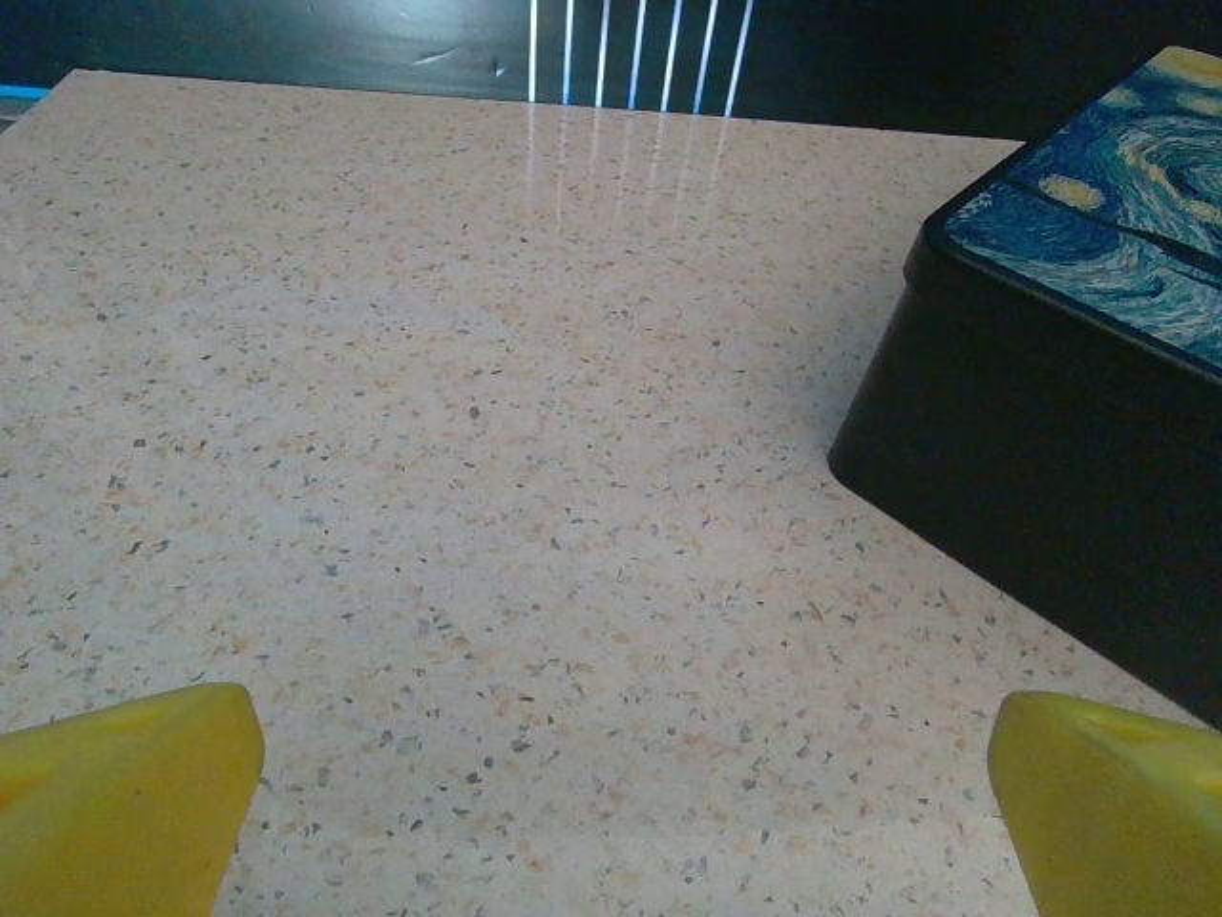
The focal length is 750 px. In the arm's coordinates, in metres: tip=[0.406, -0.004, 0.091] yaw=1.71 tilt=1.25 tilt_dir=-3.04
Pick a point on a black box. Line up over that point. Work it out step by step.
Black box: at (1033, 421)
Going straight down, the gripper lands at: (575, 901)
Gap right in the image ≈ 0.103 m
Gap up in the image ≈ 0.094 m
Image right, in the arm's axes = (cos(yaw), sin(yaw)) = (cos(1.71), sin(1.71)) = (-0.139, 0.990)
Image up, in the arm's axes = (-sin(yaw), cos(yaw)) = (-0.990, -0.139)
Move = gap right × image right + gap up × image up = 0.103 × (-0.139, 0.990) + 0.094 × (-0.990, -0.139) = (-0.107, 0.089) m
Goal = tip + move = (0.406, -0.004) + (-0.107, 0.089) = (0.299, 0.085) m
Distance to move = √((-0.107)² + 0.089²) = 0.139 m
Lined up to begin with (within 0.02 m)? 0.139 ≥ 0.02, so no
